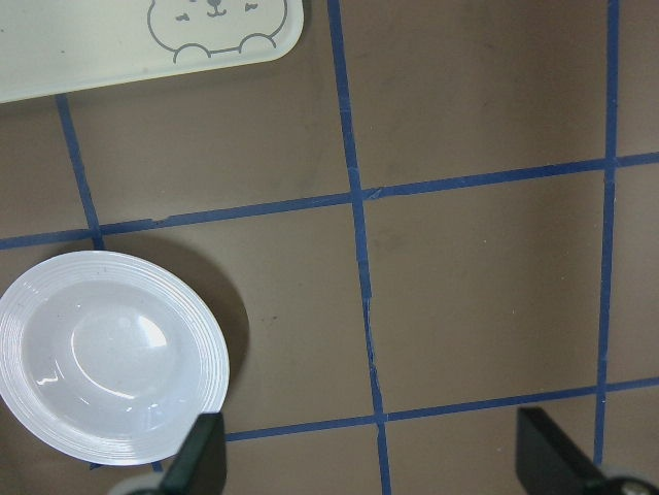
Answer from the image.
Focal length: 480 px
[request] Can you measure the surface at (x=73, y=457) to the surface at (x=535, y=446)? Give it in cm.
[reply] 53.4
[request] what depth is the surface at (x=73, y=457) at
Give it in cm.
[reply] 51.2
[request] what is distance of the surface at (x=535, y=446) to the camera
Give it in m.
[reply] 0.131
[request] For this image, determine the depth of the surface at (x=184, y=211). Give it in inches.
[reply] 17.5
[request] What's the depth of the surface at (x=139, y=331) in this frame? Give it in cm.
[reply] 46.6
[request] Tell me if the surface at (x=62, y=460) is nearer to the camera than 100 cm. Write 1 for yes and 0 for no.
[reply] 1
